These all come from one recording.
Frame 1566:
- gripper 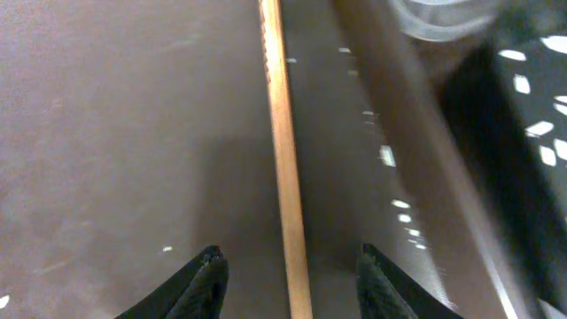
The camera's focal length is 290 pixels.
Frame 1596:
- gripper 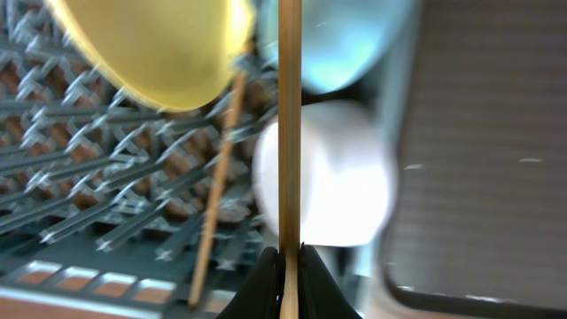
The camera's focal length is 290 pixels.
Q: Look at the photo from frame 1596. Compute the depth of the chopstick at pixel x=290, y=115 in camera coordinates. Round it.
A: 3 inches
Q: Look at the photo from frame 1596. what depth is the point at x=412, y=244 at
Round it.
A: 12 inches
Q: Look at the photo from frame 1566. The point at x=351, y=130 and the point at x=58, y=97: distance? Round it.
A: 5 inches
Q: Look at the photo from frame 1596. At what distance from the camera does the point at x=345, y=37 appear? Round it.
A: 7 inches
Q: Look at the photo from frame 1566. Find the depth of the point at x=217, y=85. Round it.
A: 4 inches
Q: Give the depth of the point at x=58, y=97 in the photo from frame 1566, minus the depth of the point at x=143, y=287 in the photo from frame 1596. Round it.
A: -6 inches
